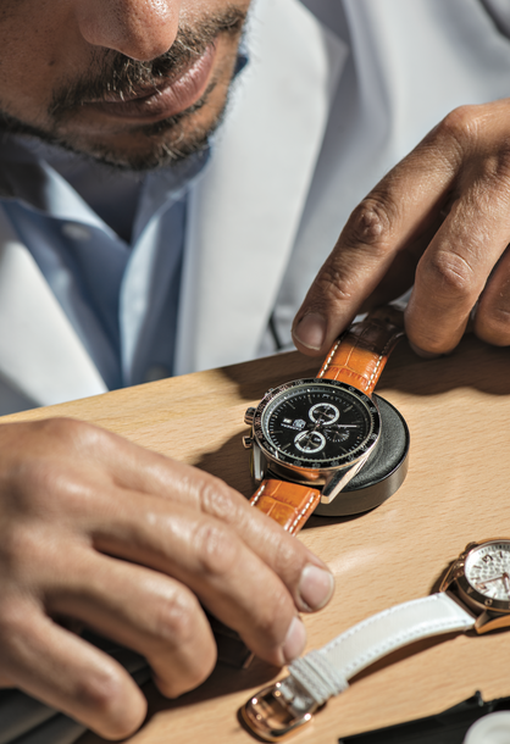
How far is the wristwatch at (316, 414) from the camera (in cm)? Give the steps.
Edges: (393, 306), (293, 534)
True span ≈ 8.4 cm
Span in the image = √((393 - 293)² + (534 - 306)²) = 249 px
Focal length ≈ 1740 px
Depth = focal length · true span / span in the image = 1740 · 8.4 / 249 = 58.7 cm
